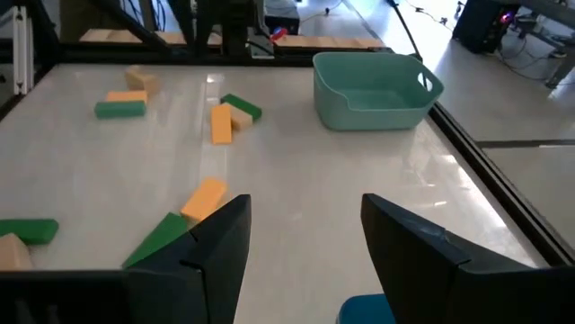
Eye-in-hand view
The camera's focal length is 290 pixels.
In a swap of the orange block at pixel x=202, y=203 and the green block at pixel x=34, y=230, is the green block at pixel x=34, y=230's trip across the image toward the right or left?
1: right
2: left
1: right
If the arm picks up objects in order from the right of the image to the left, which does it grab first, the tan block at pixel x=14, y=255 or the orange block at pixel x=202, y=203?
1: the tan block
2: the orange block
2: the orange block
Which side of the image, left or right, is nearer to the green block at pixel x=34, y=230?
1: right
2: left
2: left
